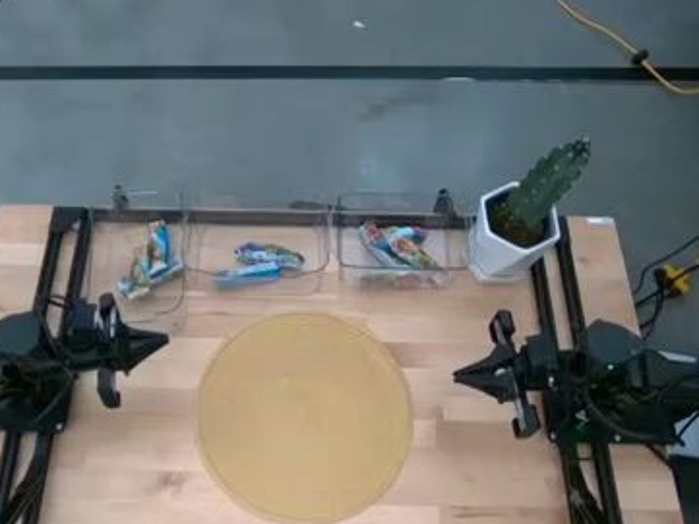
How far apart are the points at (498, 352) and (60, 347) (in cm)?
61.8
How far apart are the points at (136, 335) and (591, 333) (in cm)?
62.4
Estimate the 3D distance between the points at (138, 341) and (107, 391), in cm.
9.7
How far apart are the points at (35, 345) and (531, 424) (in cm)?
66.1
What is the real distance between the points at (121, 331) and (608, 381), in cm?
70.2
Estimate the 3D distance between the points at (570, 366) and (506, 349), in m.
0.09
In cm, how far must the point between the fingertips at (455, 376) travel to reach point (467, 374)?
2.1
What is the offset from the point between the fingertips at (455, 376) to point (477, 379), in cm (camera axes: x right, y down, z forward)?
2.7, 0.4, -1.3
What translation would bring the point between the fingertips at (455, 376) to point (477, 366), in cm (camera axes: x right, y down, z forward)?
2.9, -1.4, -0.5
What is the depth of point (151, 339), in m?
0.90
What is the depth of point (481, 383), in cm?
86.9
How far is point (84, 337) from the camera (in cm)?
83.7
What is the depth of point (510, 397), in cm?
86.4
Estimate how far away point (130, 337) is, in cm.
89.9
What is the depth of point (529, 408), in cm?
82.7
